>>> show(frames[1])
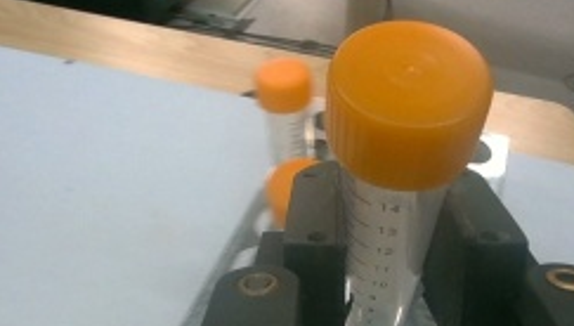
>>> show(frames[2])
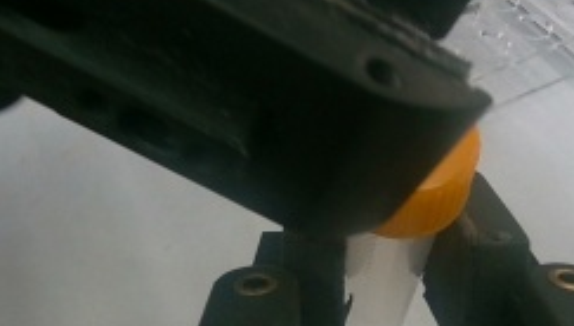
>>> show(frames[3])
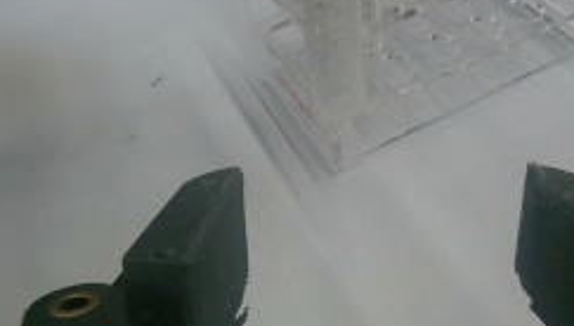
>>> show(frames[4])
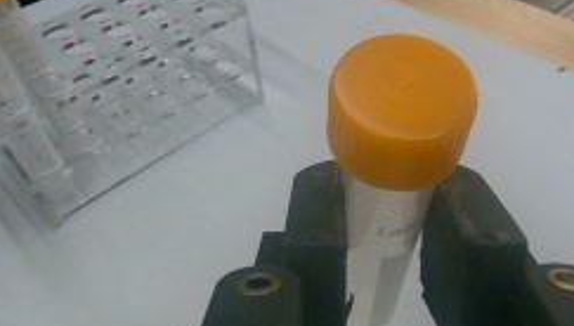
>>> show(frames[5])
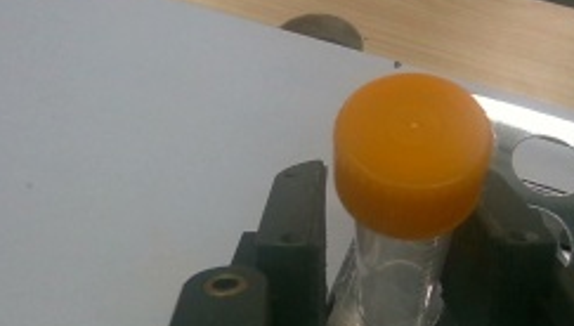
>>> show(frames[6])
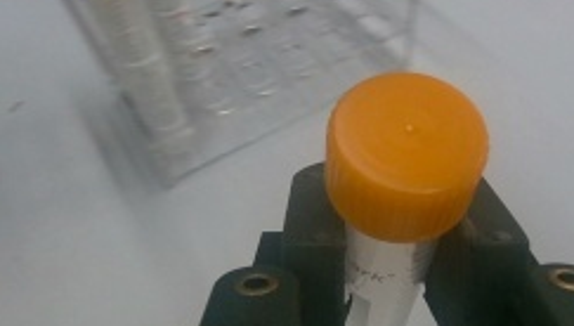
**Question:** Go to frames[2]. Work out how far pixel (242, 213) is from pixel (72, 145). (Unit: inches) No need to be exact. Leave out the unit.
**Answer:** 4

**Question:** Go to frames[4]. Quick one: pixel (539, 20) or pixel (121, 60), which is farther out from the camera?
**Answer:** pixel (539, 20)

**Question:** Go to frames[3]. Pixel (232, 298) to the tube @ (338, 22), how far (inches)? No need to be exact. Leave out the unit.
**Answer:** 5

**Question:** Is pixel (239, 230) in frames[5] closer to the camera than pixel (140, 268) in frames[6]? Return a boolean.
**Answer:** true

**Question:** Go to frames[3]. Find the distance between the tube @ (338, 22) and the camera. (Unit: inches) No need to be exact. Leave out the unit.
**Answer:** 7

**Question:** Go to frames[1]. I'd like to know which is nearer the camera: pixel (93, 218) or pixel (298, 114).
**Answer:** pixel (298, 114)

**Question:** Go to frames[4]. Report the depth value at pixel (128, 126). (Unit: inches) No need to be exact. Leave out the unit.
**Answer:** 12

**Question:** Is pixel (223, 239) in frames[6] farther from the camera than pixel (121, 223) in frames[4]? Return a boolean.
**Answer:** false

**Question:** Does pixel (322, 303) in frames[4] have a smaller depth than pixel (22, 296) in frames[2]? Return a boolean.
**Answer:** true

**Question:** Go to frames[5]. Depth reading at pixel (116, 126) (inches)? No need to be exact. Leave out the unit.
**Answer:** 9

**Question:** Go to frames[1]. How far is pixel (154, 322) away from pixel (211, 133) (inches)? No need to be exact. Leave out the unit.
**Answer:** 6

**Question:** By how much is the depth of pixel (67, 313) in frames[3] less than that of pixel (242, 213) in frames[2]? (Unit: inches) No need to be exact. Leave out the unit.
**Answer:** 6

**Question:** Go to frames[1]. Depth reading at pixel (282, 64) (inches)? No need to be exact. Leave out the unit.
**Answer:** 8

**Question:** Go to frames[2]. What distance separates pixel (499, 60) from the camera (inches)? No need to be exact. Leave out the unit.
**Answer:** 10

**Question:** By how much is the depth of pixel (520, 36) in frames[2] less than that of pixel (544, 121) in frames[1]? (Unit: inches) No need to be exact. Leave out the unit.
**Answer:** 5

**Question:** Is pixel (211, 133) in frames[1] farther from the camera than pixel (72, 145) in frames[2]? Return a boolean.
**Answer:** true

